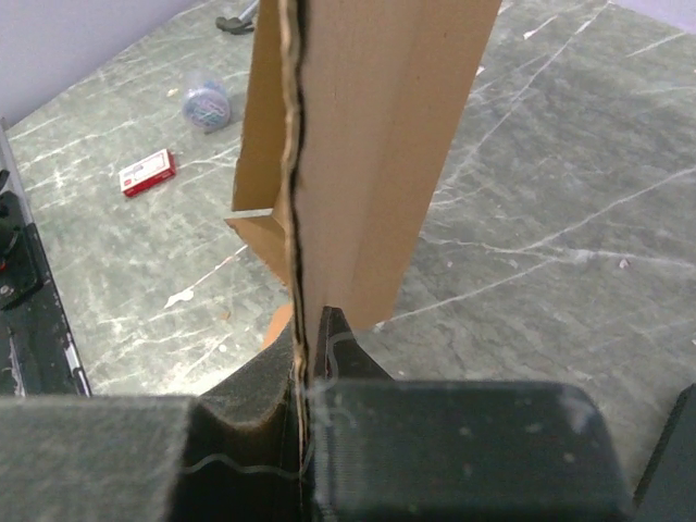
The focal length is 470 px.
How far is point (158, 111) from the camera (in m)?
0.665
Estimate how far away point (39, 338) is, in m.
0.516
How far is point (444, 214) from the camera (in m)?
0.455
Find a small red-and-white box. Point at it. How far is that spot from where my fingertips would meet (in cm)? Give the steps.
Where the fingertips would meet: at (322, 318), depth: about 14.9 cm
Small red-and-white box: at (150, 171), depth: about 58.3 cm
Ahead = object depth - fingertip depth = 58.3 - 14.9 = 43.4 cm
Right of the fingertips: about -22.9 cm
Down from the fingertips: about -12.7 cm
Straight-line distance = sqrt(ahead^2 + right^2 + down^2) = sqrt(43.4^2 + (-22.9)^2 + (-12.7)^2) = 50.7 cm
